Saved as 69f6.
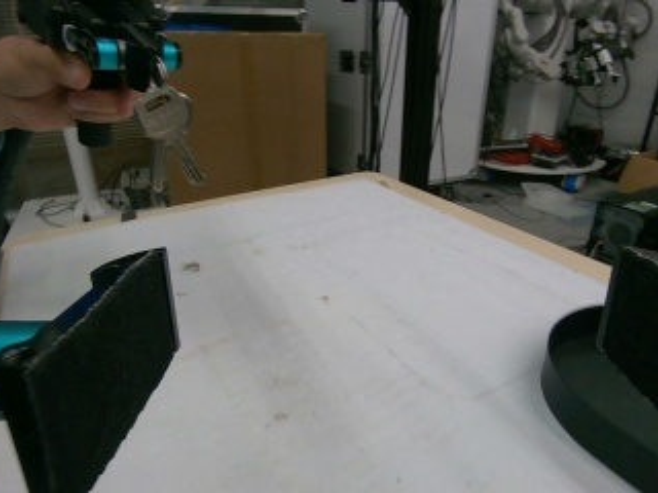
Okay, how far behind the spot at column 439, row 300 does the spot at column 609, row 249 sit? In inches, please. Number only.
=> 44.4
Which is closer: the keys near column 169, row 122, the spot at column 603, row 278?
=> keys near column 169, row 122
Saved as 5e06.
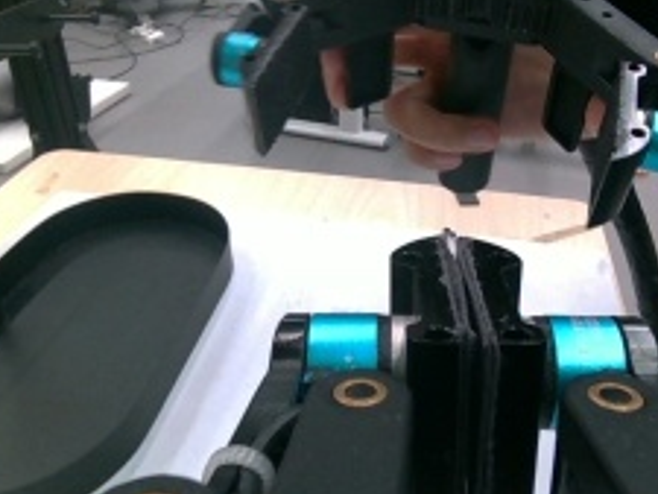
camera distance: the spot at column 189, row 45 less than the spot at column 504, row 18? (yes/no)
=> No.
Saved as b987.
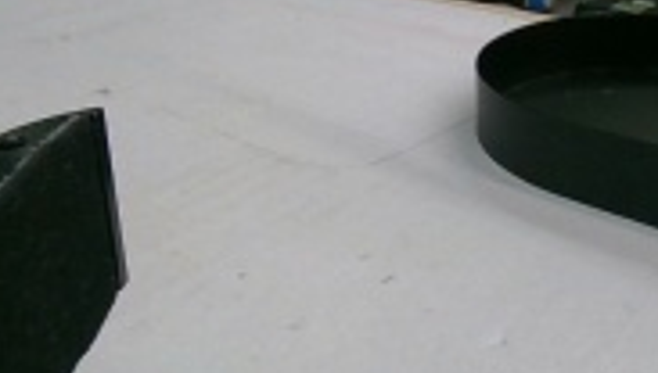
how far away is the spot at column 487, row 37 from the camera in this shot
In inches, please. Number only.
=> 17.9
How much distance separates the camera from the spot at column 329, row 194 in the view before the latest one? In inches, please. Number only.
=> 25.1
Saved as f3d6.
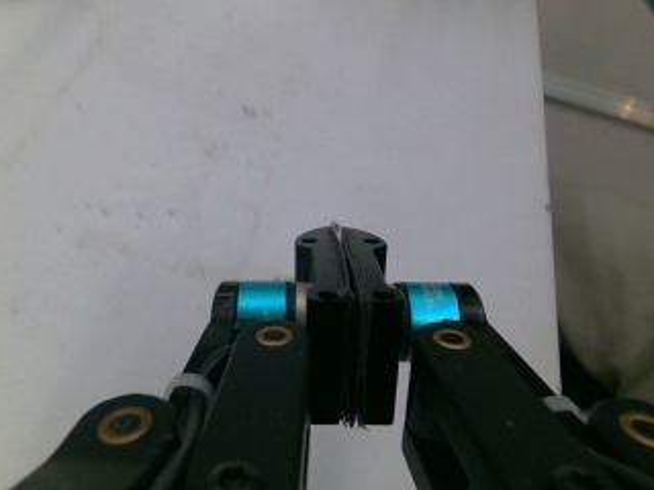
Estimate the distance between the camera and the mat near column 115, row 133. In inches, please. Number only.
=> 8.8
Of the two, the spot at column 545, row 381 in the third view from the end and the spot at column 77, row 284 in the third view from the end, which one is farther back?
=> spot at column 77, row 284 in the third view from the end
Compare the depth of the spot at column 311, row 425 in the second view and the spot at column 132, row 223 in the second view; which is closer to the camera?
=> spot at column 311, row 425 in the second view
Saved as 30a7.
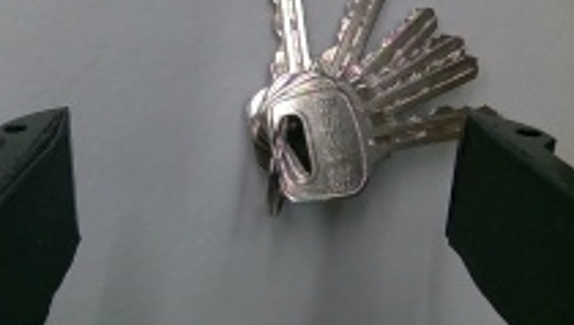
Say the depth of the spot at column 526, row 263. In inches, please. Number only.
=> 3.4
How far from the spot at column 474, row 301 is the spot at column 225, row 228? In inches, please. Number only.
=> 2.3
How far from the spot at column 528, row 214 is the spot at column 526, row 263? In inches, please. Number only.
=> 0.3
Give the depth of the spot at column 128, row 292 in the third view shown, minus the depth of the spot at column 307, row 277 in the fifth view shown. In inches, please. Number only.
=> 4.2
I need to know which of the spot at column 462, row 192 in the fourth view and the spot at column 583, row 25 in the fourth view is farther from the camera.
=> spot at column 583, row 25 in the fourth view
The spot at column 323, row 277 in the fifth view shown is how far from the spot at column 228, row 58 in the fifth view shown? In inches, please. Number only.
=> 2.2
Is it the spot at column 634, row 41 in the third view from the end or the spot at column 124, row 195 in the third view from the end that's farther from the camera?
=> spot at column 634, row 41 in the third view from the end
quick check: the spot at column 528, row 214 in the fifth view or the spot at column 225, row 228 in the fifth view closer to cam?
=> spot at column 528, row 214 in the fifth view
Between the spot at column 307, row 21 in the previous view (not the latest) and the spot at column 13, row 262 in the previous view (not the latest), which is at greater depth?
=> spot at column 307, row 21 in the previous view (not the latest)
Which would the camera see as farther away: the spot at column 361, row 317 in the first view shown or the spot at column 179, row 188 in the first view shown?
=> spot at column 179, row 188 in the first view shown
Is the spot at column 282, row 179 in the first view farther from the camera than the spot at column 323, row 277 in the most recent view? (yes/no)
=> Yes.
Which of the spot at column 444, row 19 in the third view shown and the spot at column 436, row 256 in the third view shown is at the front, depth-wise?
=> spot at column 436, row 256 in the third view shown
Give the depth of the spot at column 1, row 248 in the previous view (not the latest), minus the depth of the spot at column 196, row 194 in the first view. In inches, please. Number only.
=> -72.2
